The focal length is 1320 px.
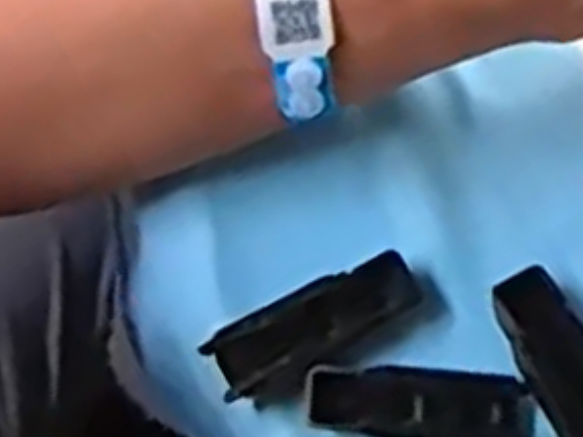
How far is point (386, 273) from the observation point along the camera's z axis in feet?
1.359

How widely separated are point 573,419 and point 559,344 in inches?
0.88

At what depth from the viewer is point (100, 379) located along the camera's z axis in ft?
2.336

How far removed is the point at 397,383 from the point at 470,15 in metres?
0.114

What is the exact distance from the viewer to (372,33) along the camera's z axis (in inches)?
14.74

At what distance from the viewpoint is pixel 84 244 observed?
699mm

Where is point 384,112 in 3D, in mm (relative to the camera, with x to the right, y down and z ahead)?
(30, -35, 437)

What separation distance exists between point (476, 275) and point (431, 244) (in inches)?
0.66

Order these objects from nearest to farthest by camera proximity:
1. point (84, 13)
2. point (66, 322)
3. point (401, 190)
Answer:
1. point (84, 13)
2. point (401, 190)
3. point (66, 322)

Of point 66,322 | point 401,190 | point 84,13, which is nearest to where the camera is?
point 84,13

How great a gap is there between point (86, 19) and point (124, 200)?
7.6 cm

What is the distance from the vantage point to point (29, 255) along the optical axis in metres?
0.699

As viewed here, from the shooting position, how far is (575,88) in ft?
1.449

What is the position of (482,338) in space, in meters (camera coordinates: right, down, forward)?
(0.059, 0.037, 0.426)

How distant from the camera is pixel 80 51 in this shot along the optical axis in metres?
0.379

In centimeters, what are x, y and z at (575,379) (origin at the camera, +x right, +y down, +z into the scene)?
(8.4, 4.7, 41.0)

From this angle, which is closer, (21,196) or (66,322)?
(21,196)

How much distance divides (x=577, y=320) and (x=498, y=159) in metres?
0.057

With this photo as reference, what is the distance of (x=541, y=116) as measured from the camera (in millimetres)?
439

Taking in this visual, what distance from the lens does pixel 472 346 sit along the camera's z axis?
1.395 ft

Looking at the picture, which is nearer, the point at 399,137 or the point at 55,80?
the point at 55,80

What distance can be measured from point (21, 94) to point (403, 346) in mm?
141
